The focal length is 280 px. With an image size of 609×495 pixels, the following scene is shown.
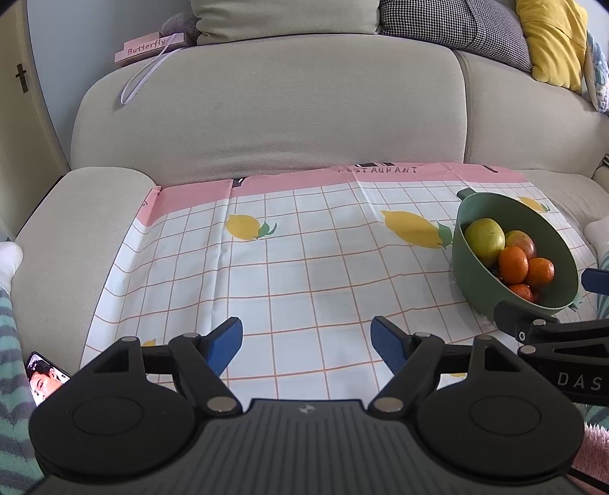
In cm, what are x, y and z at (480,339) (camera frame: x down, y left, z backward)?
(3.0, -6.1, -8.3)

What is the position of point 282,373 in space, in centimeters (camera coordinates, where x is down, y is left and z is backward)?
(12.1, 2.3, -27.0)

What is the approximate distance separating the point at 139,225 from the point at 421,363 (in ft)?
1.806

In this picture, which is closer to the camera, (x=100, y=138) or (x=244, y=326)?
(x=244, y=326)

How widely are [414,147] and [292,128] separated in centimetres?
28.2

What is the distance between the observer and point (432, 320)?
11.85 inches

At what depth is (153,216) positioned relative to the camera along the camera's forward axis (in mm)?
511

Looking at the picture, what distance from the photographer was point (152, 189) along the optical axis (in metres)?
0.562

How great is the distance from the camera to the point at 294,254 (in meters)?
0.382

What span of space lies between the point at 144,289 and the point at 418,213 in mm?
443

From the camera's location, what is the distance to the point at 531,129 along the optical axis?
0.571 meters

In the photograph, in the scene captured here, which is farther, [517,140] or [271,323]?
[517,140]

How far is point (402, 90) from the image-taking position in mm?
528

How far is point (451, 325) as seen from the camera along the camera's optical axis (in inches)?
11.62

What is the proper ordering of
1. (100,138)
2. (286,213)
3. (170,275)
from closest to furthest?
(170,275)
(286,213)
(100,138)

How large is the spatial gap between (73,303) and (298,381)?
34.5cm

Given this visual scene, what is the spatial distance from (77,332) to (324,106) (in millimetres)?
603

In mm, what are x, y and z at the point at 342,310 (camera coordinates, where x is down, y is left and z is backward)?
(65, -42, -321)

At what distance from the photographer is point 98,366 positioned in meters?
0.067

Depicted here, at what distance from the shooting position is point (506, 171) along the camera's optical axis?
55.7 cm

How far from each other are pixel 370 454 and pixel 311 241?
1.171 feet

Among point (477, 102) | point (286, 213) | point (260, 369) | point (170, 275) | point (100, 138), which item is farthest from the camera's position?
point (477, 102)

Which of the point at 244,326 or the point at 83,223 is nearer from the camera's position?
the point at 244,326
